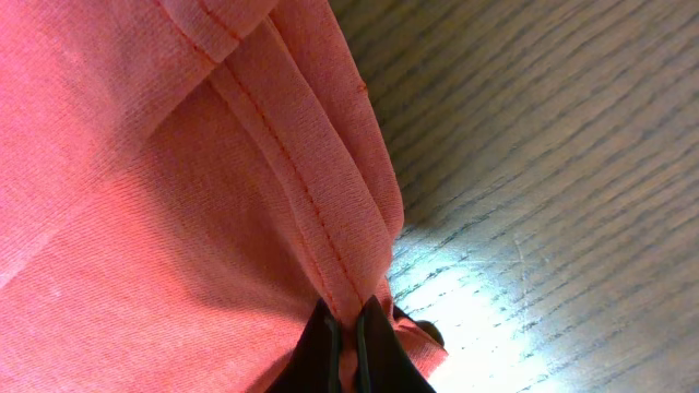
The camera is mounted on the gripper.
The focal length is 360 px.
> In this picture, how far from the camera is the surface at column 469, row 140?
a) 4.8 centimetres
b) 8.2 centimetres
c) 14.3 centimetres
b
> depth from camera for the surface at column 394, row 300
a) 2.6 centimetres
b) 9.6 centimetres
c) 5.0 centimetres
b
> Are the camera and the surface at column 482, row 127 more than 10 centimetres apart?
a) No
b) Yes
a
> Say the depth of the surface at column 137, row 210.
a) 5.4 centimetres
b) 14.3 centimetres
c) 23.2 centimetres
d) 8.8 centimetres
d
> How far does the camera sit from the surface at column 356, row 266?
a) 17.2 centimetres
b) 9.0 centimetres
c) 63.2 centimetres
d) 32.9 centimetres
b
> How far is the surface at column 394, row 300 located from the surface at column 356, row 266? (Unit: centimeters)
1.6 centimetres.
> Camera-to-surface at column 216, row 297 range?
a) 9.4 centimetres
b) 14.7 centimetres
a
